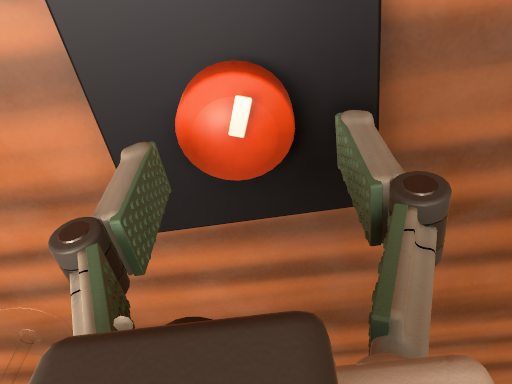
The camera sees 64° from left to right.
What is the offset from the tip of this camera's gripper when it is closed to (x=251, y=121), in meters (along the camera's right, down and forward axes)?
(0.001, -0.019, 0.011)

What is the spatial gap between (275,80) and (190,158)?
5.2cm

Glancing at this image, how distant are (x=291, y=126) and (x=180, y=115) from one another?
49 millimetres

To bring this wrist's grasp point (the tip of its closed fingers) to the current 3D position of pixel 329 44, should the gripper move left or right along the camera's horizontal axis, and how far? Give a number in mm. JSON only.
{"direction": "right", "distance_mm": 36}

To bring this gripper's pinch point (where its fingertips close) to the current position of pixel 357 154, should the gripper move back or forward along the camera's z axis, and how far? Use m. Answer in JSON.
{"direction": "back", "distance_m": 0.028}

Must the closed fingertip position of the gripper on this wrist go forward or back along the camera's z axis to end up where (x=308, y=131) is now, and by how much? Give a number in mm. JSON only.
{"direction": "forward", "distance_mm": 48}

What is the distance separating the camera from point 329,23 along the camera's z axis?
176 millimetres

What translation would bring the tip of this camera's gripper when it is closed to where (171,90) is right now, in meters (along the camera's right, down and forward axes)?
(-0.037, -0.038, 0.034)

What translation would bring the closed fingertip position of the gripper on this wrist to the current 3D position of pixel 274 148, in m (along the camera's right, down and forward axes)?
(0.011, -0.009, 0.023)

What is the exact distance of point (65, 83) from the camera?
21.2 centimetres

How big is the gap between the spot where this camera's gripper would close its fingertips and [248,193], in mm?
71

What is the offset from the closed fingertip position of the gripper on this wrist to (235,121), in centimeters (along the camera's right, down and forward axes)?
(-0.6, -1.8, 0.7)

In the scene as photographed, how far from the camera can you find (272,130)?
175 millimetres

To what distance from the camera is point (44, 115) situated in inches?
8.75

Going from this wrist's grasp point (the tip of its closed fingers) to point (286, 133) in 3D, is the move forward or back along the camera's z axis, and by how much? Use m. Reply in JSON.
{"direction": "forward", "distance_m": 0.022}

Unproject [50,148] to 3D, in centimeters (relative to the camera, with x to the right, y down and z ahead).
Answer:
(-11.8, -2.5, 23.4)

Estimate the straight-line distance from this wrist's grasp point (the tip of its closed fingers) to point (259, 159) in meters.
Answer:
0.024

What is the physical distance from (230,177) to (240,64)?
52 millimetres

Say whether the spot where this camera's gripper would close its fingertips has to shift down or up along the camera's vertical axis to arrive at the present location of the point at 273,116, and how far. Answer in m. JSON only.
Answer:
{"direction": "up", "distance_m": 0.022}

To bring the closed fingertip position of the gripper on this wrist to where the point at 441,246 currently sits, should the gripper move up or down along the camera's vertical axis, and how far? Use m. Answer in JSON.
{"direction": "down", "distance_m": 0.026}
